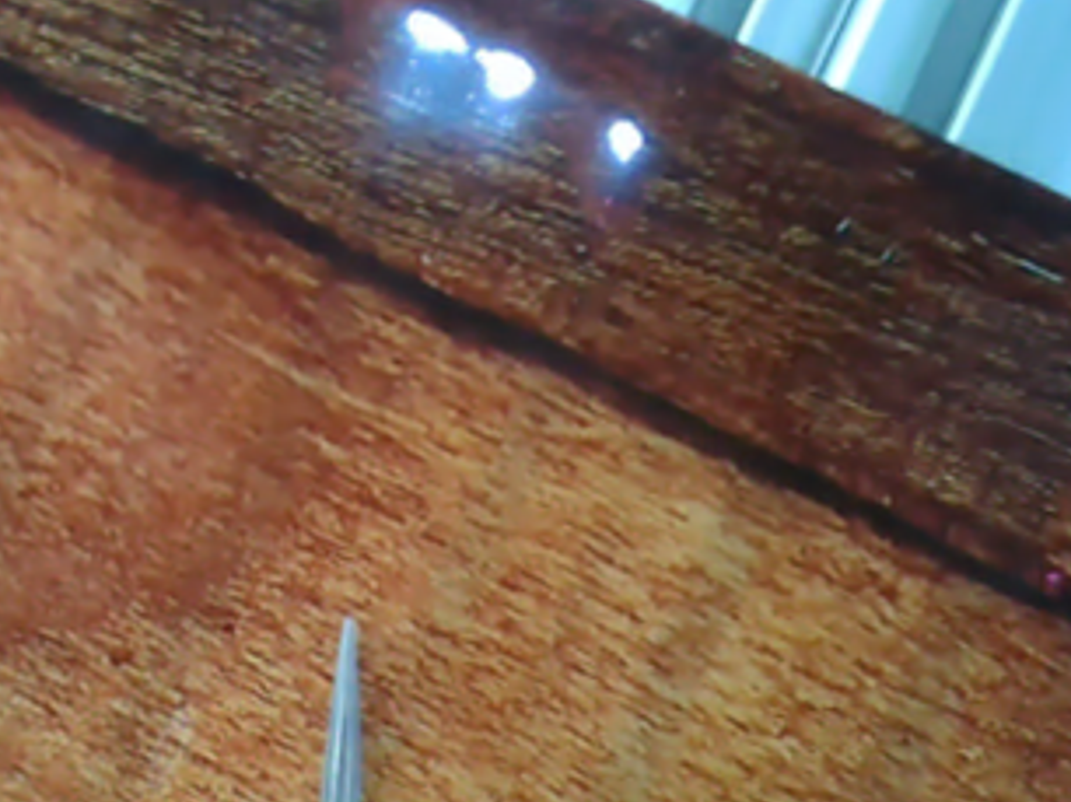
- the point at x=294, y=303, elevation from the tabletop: 0.00 m
